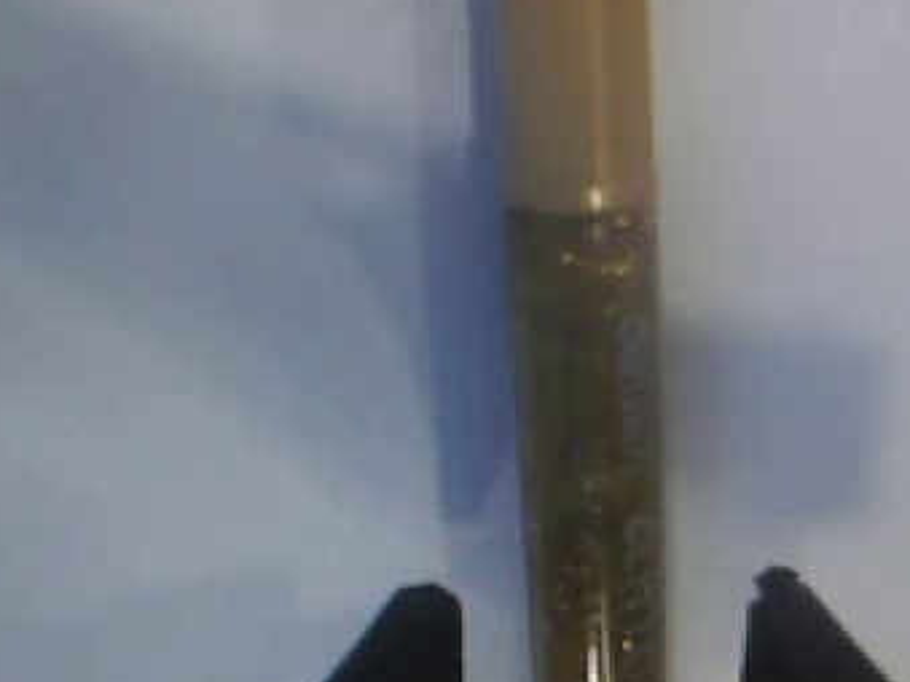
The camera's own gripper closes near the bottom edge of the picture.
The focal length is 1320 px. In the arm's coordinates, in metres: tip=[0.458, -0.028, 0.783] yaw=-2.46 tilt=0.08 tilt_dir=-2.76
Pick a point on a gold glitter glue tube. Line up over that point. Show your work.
Gold glitter glue tube: pixel (581, 347)
Where the gripper would land: (596, 605)
Offset right in the image ≈ -0.001 m
Offset up in the image ≈ 0.028 m
Image right, in the arm's axes = (cos(yaw), sin(yaw)) = (cos(-2.46), sin(-2.46)) = (-0.777, -0.630)
Image up, in the arm's axes = (-sin(yaw), cos(yaw)) = (0.630, -0.777)
Move = offset right · image right + offset up · image up = -0.001 · (-0.777, -0.630) + 0.028 · (0.630, -0.777) = (0.018, -0.021) m
Goal = tip + move = (0.458, -0.028) + (0.018, -0.021) = (0.476, -0.049) m
Distance to move = √(0.018² + (-0.021)²) = 0.028 m
Lined up already (within 0.02 m)? 0.028 ≥ 0.02, so no
